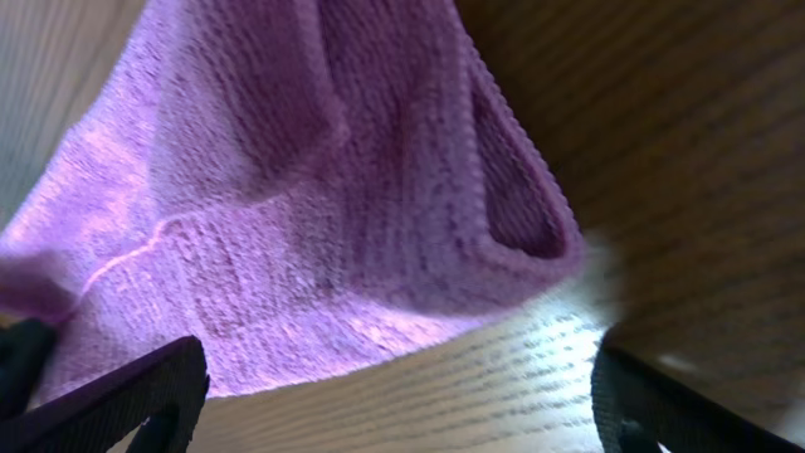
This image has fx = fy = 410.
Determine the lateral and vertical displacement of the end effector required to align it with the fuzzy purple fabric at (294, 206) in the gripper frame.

left: 30 mm; up: 27 mm

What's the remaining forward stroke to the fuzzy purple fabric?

36 mm

